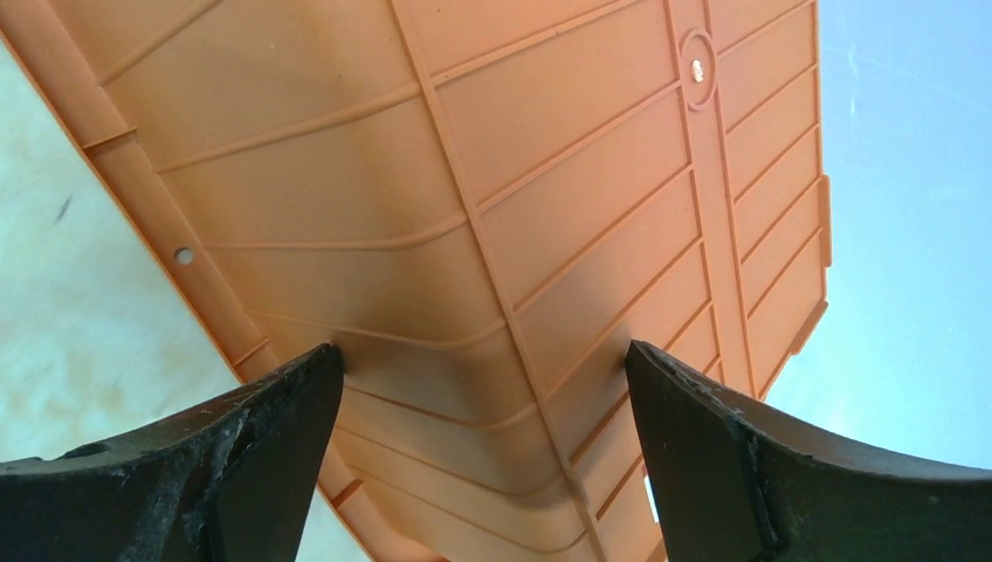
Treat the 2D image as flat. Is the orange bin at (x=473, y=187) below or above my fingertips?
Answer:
The orange bin at (x=473, y=187) appears above the fingertips in the 2D image.
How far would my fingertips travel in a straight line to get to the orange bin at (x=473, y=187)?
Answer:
The gap is 6.2 cm.
